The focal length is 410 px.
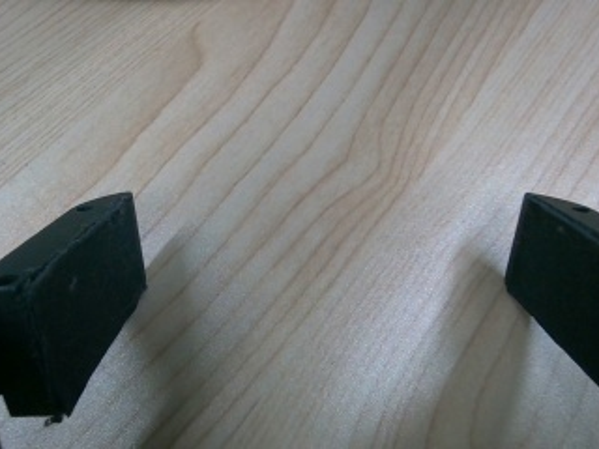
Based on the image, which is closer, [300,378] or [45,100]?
[300,378]

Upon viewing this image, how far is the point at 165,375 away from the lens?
91 millimetres

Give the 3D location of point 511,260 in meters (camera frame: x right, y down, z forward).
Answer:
(0.048, 0.008, 0.092)

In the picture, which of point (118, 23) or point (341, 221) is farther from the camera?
point (118, 23)

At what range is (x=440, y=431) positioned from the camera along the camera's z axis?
0.087 meters

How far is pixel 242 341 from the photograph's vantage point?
0.308 feet

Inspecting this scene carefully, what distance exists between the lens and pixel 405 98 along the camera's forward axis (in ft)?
0.398

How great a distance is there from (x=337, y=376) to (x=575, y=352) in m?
0.046

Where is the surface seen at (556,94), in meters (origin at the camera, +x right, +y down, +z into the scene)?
(0.078, -0.039, 0.123)

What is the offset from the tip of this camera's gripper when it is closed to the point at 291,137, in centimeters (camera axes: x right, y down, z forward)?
(-1.2, -2.7, 0.4)

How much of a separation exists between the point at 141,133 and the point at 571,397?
0.126 metres

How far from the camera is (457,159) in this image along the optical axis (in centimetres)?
11.3

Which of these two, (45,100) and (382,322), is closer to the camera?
(382,322)

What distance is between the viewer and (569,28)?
0.133 m

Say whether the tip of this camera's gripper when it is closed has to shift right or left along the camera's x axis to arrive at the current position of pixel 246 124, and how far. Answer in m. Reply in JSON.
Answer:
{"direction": "left", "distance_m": 0.025}

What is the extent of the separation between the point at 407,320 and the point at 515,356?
2.6 cm

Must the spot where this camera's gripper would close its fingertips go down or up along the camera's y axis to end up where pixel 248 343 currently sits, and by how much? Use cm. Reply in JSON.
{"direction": "down", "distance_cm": 2.5}

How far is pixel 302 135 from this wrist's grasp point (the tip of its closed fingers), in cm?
2.9

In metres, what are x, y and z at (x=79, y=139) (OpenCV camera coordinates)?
(-0.062, -0.024, 0.114)

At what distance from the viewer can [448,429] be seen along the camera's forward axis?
8.7 cm

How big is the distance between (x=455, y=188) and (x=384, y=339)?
4.6 centimetres

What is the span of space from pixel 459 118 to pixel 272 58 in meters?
0.059

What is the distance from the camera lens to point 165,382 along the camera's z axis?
9.0 centimetres

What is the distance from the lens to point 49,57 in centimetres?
12.5

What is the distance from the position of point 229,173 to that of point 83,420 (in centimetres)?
6.7
